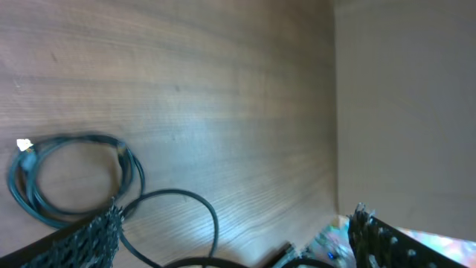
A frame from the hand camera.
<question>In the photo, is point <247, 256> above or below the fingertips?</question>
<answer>below</answer>
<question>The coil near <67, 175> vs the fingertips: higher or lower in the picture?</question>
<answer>higher</answer>
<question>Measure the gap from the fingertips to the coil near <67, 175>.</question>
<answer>about 25.7 cm</answer>
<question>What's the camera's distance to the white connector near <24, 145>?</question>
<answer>about 23.9 cm</answer>
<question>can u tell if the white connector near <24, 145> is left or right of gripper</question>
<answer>left</answer>
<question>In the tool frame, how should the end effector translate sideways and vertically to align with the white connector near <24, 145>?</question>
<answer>left: 21.5 cm, then down: 4.3 cm</answer>
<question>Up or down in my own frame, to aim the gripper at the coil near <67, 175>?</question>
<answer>down</answer>
